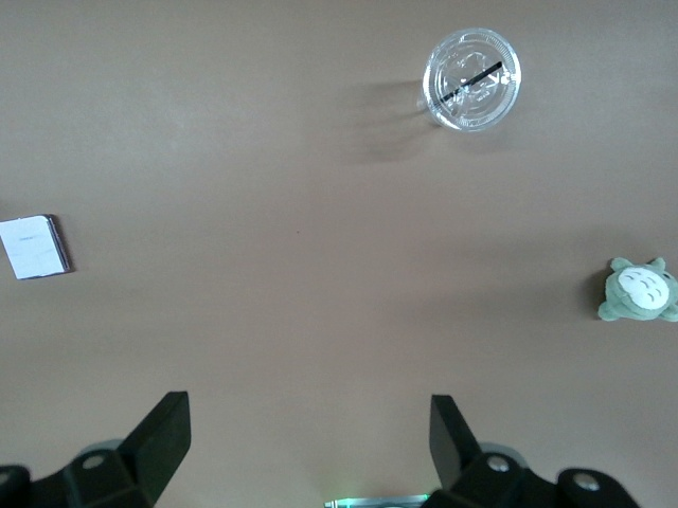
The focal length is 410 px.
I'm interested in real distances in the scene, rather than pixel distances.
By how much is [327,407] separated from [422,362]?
16.7 centimetres

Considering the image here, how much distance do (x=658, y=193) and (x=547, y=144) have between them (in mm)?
179

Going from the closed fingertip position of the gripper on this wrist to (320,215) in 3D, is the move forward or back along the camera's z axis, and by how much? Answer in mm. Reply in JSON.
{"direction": "forward", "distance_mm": 420}

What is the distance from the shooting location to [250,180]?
0.572 meters

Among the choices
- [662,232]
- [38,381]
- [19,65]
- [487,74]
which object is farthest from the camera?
[38,381]

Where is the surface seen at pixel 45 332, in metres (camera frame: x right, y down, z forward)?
(-0.456, 0.119, 0.624)

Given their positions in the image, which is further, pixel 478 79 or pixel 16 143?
pixel 16 143

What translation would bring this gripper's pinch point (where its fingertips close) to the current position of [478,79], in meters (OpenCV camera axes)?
(0.147, -0.236, 0.244)

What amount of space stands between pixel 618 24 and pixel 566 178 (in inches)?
7.91

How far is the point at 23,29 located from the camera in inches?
20.84

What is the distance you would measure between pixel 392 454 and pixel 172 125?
1.994 ft

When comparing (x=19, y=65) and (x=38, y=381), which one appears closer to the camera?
(x=19, y=65)

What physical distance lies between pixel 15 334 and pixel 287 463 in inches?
18.55

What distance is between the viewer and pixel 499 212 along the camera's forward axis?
58.3cm

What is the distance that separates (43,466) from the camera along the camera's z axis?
2.221 ft

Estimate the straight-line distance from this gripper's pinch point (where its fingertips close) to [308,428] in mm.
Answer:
546

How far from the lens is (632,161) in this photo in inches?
22.28

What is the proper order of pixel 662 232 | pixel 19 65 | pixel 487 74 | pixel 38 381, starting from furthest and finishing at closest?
pixel 38 381 > pixel 662 232 > pixel 19 65 > pixel 487 74

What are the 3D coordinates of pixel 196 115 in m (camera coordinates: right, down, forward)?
(-0.197, -0.190, 0.553)

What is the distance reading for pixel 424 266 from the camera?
0.601 m

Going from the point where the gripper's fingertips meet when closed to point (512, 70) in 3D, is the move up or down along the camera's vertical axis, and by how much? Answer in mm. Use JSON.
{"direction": "up", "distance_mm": 249}

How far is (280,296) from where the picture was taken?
611mm

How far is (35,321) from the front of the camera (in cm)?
61.9

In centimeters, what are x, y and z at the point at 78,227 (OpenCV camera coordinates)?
(-37.9, -4.1, 58.7)

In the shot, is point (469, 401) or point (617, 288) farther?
point (469, 401)

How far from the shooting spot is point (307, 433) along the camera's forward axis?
664mm

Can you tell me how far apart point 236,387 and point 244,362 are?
0.046m
